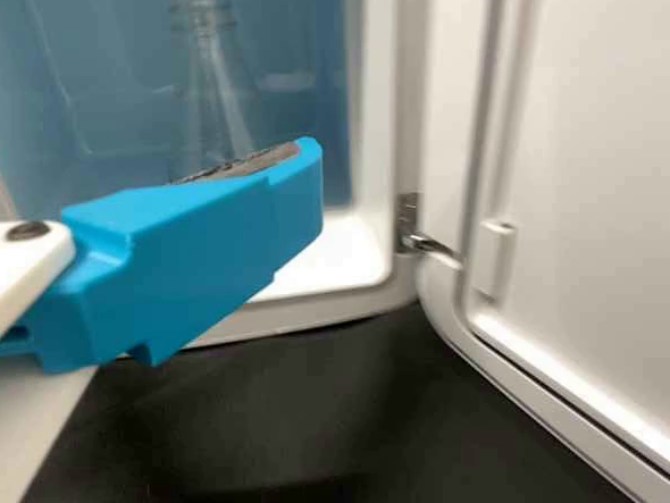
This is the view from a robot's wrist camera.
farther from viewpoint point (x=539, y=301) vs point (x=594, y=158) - point (x=539, y=301)
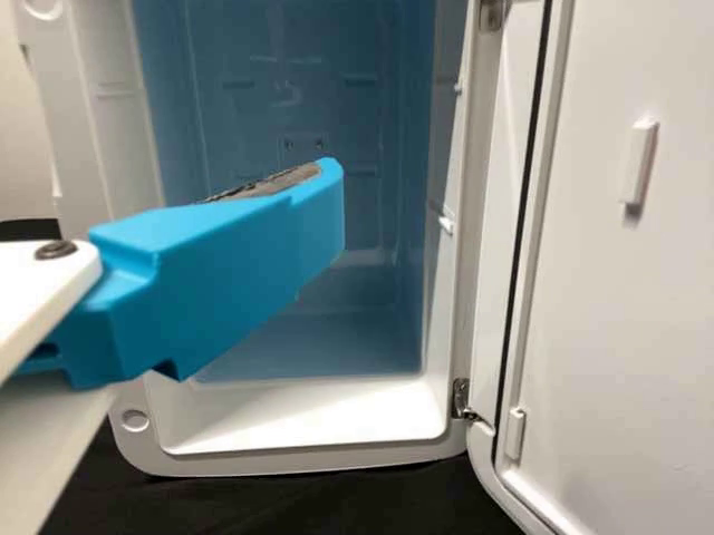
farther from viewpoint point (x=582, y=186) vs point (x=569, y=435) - point (x=569, y=435)
